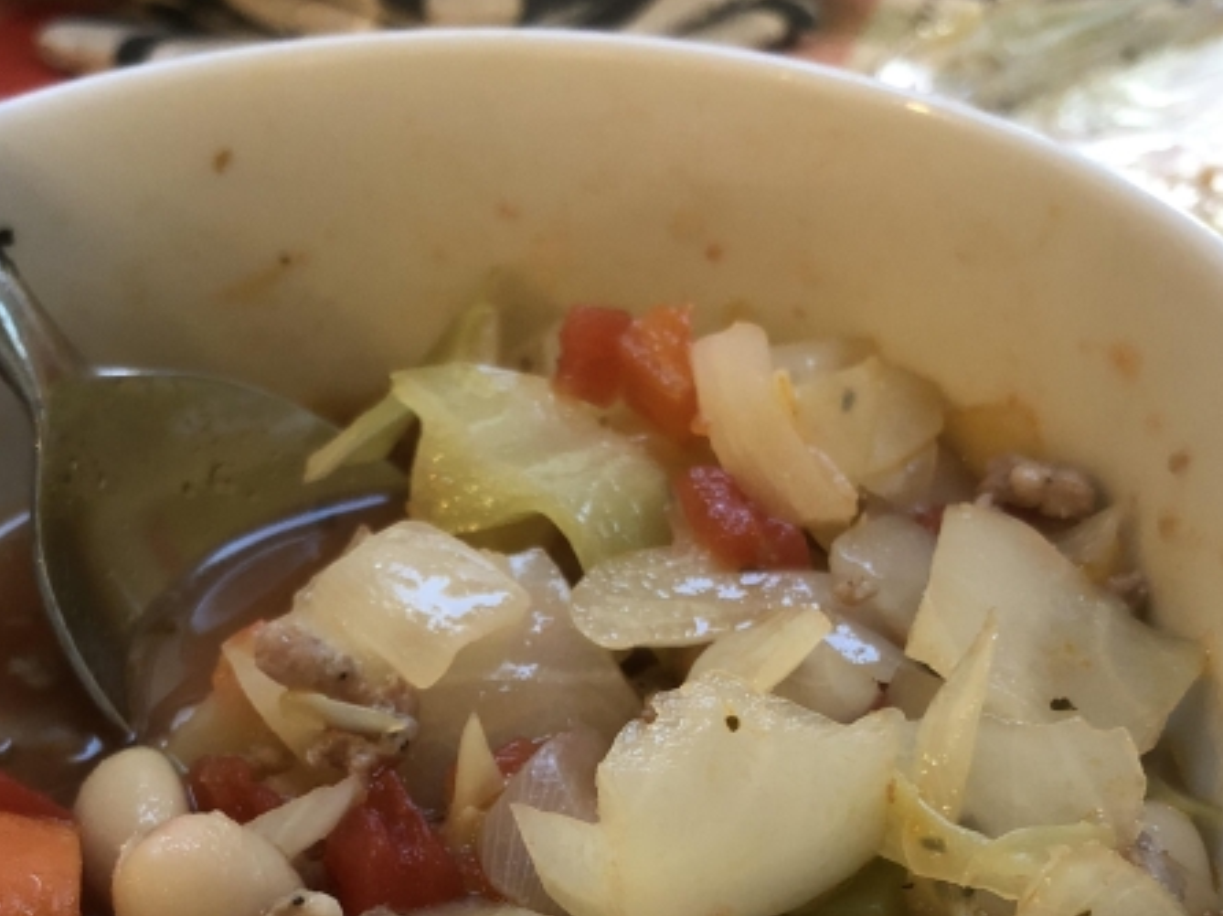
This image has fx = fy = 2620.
The image puts the white bean near (204,903) at a depth of 24.7 cm.
The camera sees the onion piece near (719,815) at a depth of 23.6 cm.
The distance from the camera to the surface at (610,462) is 29.9 cm.
